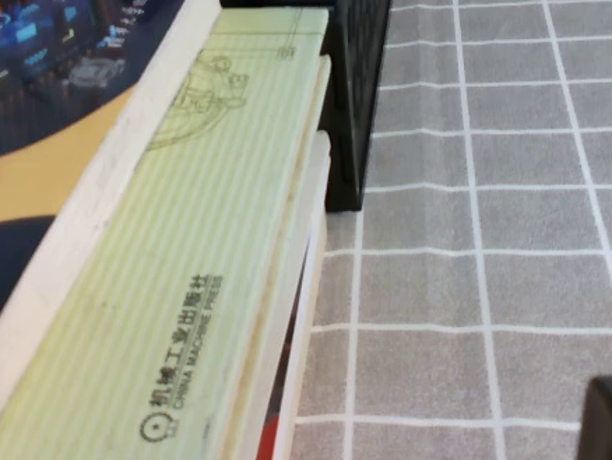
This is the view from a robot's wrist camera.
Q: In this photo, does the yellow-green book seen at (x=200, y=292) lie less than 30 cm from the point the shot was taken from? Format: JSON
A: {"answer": true}
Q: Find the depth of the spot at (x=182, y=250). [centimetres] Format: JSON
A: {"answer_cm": 20.8}
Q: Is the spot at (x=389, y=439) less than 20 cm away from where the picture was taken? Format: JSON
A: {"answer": false}
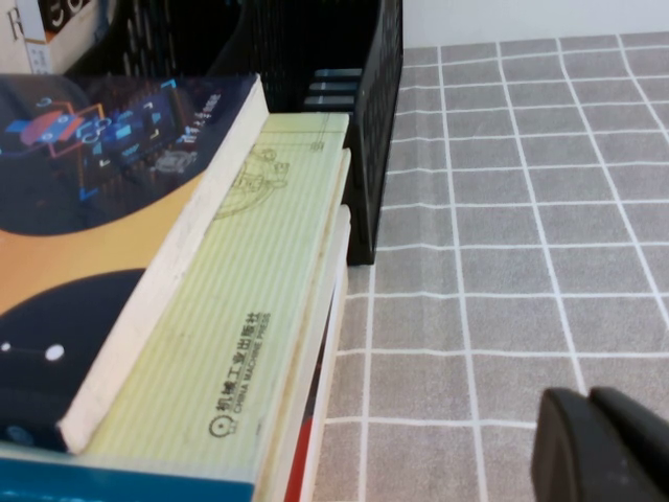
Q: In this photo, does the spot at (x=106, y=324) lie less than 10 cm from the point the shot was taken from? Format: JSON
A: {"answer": false}
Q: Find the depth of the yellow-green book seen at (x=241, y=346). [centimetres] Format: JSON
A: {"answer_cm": 19.2}
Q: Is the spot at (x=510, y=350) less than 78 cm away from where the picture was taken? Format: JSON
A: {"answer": true}
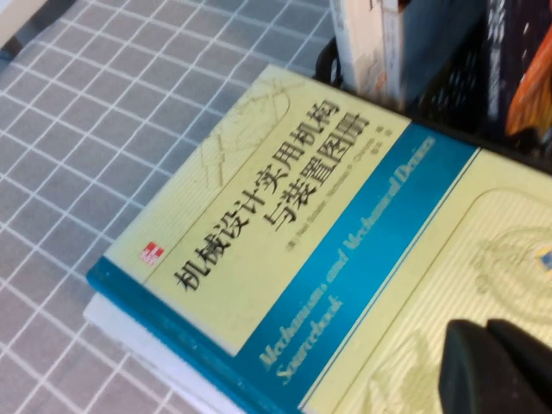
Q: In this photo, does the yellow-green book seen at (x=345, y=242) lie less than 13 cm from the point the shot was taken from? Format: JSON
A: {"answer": false}
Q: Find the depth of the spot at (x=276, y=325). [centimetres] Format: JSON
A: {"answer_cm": 28.2}
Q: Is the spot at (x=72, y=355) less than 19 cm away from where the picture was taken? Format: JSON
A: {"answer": false}
